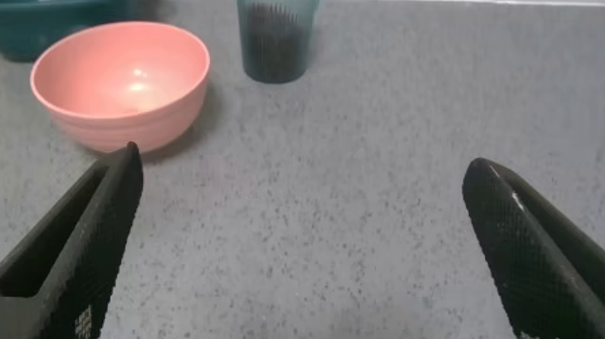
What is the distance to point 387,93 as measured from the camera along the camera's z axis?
0.486 meters

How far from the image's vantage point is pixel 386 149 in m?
0.420

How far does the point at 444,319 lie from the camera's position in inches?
11.74

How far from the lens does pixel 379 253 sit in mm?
332

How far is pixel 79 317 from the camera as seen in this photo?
0.079 meters

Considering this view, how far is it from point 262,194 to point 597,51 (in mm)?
485

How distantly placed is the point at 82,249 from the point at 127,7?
45.3 centimetres

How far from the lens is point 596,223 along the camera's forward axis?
1.214ft

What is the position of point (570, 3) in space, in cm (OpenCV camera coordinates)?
(38.5, -24.0, 68.0)

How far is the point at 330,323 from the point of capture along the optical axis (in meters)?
0.288

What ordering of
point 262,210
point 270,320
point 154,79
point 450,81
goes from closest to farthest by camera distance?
point 270,320 → point 262,210 → point 154,79 → point 450,81

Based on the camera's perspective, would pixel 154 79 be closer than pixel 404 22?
Yes

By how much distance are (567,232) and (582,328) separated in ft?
0.073

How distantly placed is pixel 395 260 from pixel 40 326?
0.944ft

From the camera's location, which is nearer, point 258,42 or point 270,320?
point 270,320

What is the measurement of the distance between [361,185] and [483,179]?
264 millimetres

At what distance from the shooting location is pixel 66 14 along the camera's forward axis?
0.429m

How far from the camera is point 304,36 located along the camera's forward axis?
1.503 ft

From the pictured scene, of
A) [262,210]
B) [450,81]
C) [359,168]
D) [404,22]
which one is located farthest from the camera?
[404,22]

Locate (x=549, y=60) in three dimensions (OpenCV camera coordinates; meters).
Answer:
(0.294, -0.130, 0.558)

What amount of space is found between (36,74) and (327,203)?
263mm

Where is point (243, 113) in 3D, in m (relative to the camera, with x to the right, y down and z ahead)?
(-0.060, -0.056, 0.443)

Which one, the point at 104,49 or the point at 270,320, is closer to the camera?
the point at 270,320
